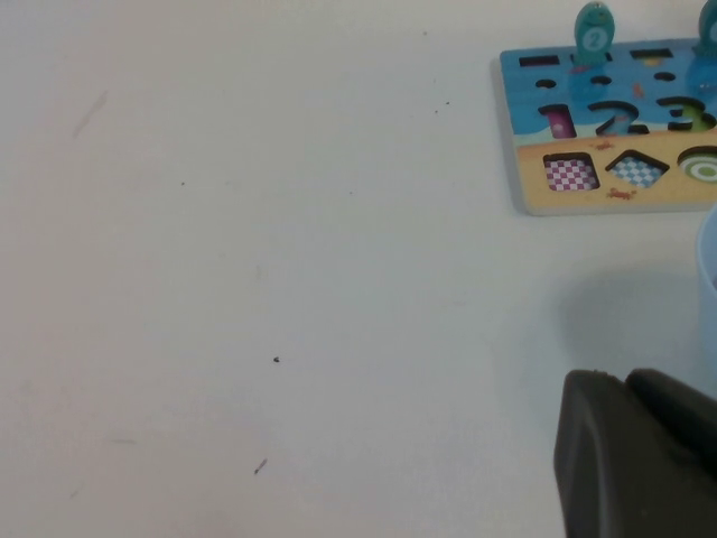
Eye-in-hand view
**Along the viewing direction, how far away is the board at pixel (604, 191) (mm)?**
365 mm

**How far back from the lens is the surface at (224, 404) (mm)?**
302 mm

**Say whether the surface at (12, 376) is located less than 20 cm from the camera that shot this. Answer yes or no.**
no

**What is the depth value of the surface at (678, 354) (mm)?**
289 mm

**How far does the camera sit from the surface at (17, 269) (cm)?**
38.6 cm

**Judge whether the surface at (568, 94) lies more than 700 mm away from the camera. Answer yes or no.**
no

